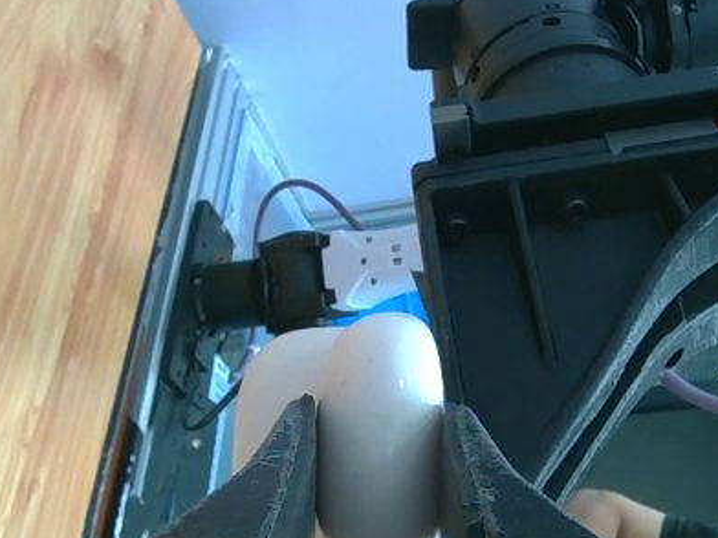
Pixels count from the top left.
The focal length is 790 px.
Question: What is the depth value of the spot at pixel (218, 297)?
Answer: 713 mm from the camera.

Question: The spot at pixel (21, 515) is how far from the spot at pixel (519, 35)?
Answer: Close to 405 mm.

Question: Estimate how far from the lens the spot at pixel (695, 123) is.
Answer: That's 199 mm.

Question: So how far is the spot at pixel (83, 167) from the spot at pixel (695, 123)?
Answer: approx 497 mm

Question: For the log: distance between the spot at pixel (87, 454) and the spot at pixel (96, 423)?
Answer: Close to 24 mm.

